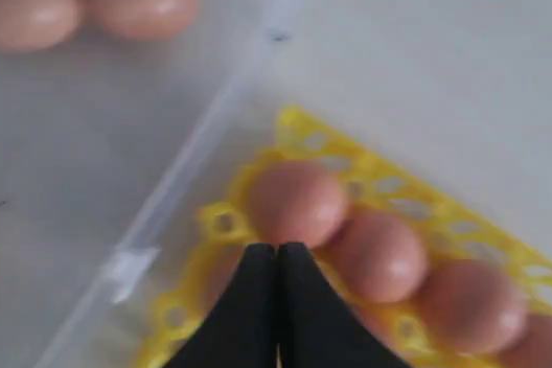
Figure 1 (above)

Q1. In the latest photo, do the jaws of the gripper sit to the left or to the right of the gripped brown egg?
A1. right

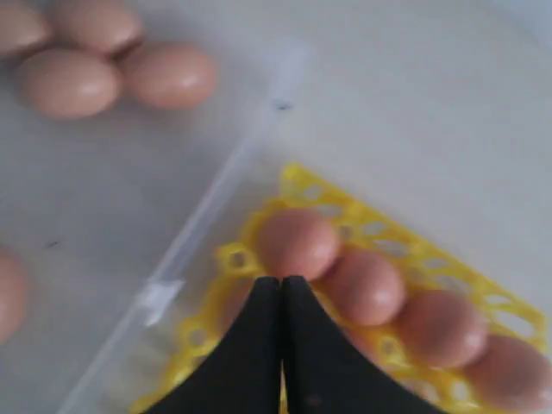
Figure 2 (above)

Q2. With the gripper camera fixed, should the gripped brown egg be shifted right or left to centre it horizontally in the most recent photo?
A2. right

